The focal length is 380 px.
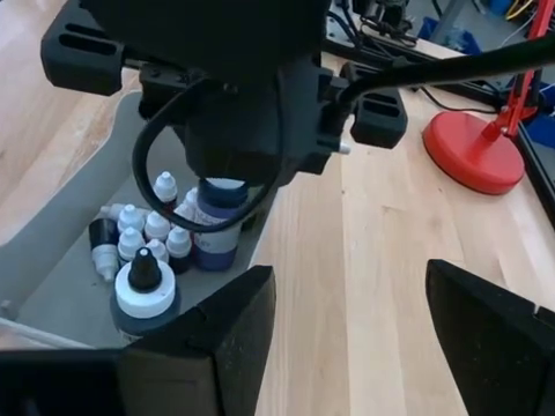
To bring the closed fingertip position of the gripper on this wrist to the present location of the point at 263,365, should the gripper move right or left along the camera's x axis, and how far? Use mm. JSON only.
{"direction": "left", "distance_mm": 25}

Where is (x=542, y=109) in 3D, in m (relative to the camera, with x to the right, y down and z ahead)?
(1.803, -0.673, 2.344)

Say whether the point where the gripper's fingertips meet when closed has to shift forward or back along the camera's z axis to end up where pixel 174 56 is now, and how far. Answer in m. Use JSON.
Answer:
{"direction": "back", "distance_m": 0.018}

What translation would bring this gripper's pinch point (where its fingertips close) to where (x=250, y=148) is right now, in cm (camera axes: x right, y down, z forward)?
(-3.2, -4.1, 3.2)

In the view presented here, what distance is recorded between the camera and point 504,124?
0.458 meters

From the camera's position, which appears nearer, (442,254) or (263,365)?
(263,365)

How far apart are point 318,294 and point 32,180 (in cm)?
25.2

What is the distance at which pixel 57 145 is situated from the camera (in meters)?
0.352

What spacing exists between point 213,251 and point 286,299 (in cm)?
7.2

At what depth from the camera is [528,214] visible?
1.496 ft

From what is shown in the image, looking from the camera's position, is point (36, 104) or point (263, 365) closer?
point (263, 365)

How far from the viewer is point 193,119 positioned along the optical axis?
0.140 metres

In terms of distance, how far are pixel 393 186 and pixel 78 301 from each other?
32.7 centimetres

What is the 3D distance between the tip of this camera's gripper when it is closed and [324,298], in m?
0.215

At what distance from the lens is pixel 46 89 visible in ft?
1.294

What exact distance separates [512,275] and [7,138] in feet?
1.672

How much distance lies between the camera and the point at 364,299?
0.321 metres

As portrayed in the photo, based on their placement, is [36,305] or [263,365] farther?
[36,305]

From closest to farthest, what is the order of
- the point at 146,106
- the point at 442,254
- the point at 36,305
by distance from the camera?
1. the point at 146,106
2. the point at 36,305
3. the point at 442,254

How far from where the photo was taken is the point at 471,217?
1.396 ft

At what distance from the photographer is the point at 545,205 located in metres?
0.472

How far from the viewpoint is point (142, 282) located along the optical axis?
0.180m

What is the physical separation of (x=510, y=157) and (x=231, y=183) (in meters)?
0.424

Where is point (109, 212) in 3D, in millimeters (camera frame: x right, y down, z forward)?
(-129, 3, 301)

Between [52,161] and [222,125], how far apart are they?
10.46 inches

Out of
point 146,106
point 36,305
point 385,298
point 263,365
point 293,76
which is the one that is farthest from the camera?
point 385,298

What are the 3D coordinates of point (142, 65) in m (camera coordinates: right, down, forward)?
(-0.063, -0.068, 0.184)
